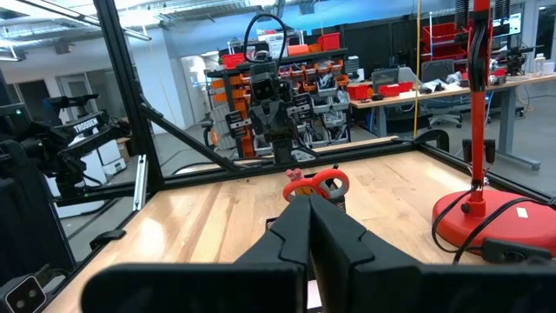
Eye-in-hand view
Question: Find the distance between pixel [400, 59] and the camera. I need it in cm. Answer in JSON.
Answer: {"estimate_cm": 438.3}

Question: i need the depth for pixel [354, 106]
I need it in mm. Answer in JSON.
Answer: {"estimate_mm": 2356}

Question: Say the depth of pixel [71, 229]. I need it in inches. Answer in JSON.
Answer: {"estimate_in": 102.7}

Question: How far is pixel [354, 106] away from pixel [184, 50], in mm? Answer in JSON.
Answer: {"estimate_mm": 3474}

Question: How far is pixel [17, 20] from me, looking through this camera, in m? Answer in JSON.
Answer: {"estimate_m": 3.830}

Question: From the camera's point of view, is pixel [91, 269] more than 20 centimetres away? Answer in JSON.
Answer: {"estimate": true}

